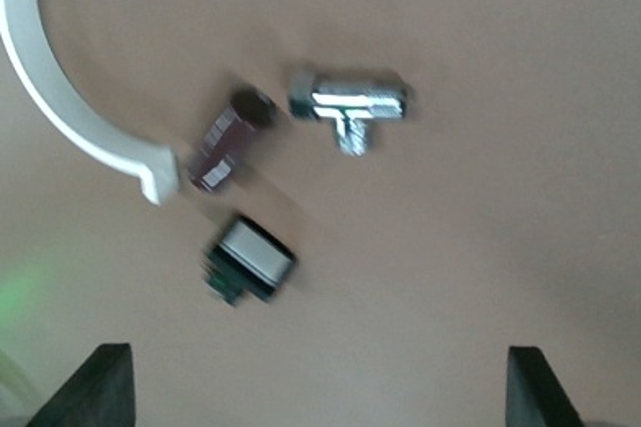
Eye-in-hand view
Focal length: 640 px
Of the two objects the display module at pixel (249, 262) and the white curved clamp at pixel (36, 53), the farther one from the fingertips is the white curved clamp.
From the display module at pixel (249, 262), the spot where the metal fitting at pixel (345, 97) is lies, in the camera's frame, 6.0 cm to the right, 9.5 cm up and 6.7 cm back.
